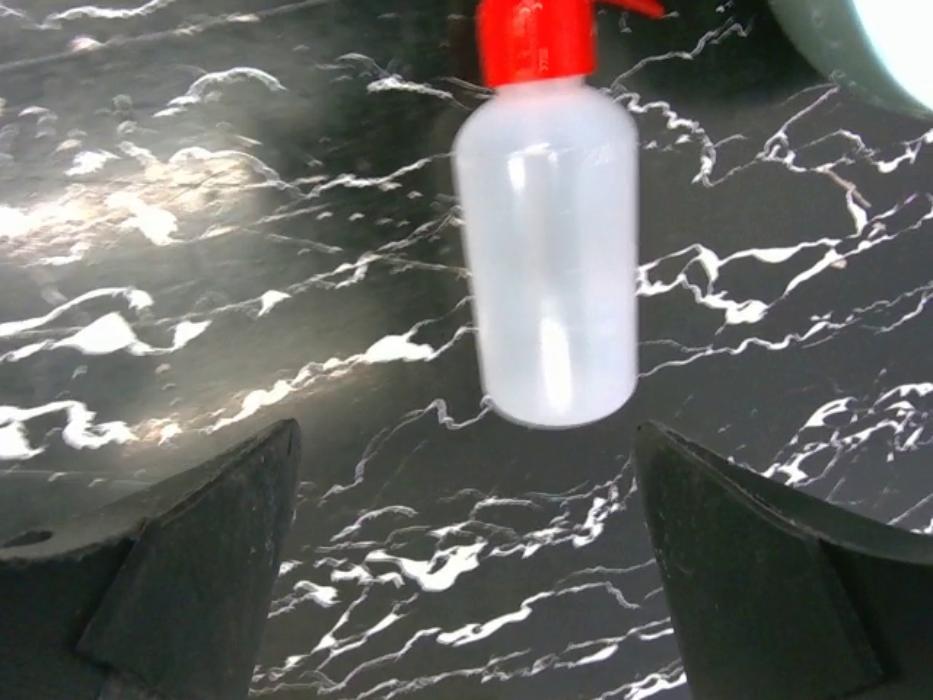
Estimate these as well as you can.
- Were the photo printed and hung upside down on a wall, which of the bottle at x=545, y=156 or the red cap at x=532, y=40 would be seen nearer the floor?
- the red cap
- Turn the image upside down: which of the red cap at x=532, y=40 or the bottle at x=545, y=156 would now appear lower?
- the red cap
